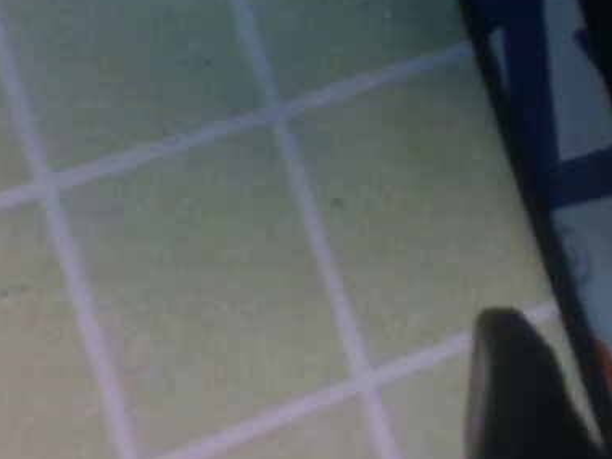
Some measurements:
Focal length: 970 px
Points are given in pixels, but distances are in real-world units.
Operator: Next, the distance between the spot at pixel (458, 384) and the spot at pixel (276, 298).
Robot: around 3.5 centimetres
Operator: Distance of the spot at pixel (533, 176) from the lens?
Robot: around 17.1 centimetres
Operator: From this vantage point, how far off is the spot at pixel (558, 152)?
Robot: around 16.1 centimetres
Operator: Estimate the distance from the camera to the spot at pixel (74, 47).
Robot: around 16.0 centimetres
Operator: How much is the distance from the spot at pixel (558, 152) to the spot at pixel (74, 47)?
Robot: around 8.1 centimetres
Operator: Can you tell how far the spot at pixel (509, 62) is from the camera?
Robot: around 16.9 centimetres
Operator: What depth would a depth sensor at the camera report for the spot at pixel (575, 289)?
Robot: around 16.9 centimetres
